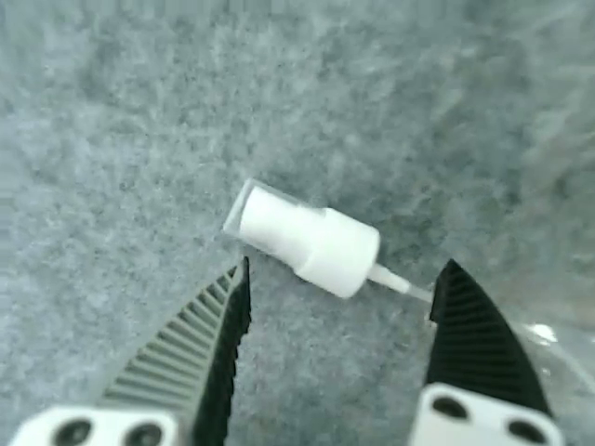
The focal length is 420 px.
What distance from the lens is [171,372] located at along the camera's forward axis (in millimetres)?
90

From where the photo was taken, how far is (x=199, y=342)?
0.321 ft

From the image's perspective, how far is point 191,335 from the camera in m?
0.100
